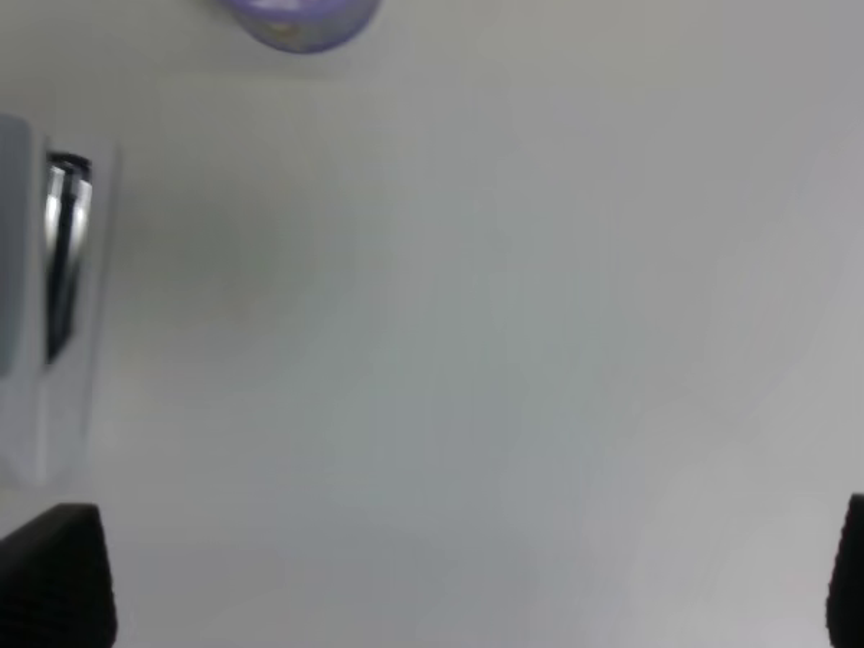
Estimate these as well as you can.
Q: What is the depth value of the stapler?
A: Approximately 304 millimeters.
Q: How far apart sideways are the gripper tips and the stapler, and in what direction?
A: 138 millimeters left.
